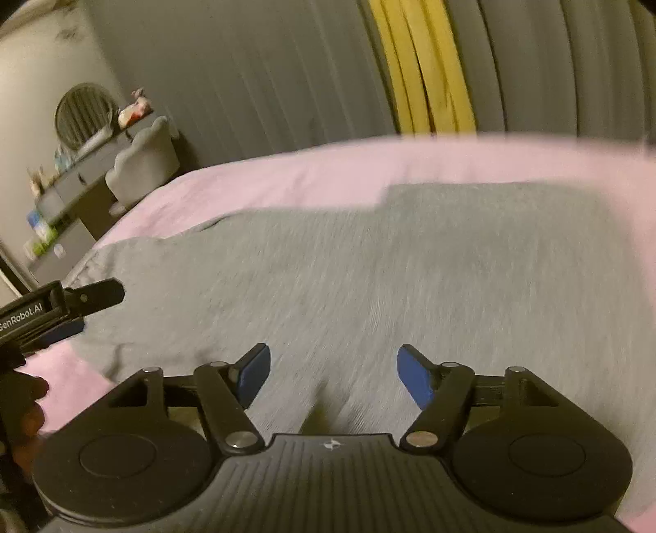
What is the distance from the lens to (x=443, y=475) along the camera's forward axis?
0.044 meters

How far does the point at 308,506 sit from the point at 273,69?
1.415 meters

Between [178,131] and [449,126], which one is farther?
[178,131]

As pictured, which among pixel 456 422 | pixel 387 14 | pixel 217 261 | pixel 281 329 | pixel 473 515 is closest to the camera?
pixel 473 515

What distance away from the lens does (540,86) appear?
0.719 m

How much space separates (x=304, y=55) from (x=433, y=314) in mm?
1199

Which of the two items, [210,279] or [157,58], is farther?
[157,58]

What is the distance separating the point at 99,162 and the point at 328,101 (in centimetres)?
138.6

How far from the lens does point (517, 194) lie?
27.6cm

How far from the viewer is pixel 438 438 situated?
55mm

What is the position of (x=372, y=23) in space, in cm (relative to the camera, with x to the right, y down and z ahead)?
(15.2, -90.5, 82.3)

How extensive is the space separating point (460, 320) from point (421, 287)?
1.82 inches

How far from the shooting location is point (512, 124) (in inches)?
34.43

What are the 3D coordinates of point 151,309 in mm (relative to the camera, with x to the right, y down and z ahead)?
(-224, 45, 334)

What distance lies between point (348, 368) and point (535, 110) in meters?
1.128

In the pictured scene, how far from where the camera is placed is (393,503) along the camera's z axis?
3.9 centimetres

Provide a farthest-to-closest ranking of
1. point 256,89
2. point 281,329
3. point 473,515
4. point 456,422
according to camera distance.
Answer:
point 256,89
point 281,329
point 456,422
point 473,515

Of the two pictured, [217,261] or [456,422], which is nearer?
[456,422]

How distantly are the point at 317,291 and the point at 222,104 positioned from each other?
1471mm

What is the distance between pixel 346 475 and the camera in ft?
0.152

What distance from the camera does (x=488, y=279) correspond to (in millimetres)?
230

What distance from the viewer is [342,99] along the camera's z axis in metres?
1.079

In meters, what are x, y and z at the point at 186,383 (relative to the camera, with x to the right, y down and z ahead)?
(-0.042, 0.032, 0.079)
